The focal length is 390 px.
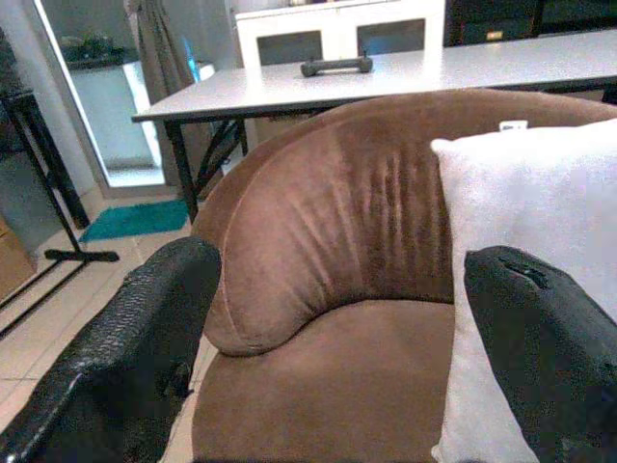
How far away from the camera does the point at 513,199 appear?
40.8 centimetres

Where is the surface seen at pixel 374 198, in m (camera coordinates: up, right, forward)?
(0.060, 0.113, 0.711)

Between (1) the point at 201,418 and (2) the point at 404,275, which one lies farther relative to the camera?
(2) the point at 404,275

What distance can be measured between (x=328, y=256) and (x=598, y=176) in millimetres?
425

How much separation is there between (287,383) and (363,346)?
0.139m

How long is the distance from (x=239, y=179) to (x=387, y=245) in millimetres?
287

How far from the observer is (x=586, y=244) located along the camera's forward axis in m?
0.371

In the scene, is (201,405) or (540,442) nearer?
(540,442)

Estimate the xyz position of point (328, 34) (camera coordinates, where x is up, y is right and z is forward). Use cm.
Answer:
(69.0, 5.8, 137.8)

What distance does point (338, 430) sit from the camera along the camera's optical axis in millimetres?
512

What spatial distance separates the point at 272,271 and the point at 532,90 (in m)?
0.629

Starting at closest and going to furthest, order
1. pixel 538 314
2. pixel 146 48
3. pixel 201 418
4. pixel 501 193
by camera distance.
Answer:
pixel 538 314 < pixel 501 193 < pixel 201 418 < pixel 146 48

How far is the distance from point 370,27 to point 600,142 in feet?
3.795

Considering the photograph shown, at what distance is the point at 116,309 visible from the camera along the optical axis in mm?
68

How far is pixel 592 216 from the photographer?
372mm

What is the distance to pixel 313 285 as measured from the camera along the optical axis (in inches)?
27.85

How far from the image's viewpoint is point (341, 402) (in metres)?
0.549

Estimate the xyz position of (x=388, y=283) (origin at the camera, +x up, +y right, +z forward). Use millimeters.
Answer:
(-97, 144, 745)

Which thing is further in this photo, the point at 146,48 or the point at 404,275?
the point at 146,48

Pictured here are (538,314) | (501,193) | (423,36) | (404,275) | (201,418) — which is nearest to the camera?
(538,314)

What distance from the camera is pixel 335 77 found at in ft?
3.506

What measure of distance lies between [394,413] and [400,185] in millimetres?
372

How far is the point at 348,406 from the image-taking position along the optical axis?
543mm
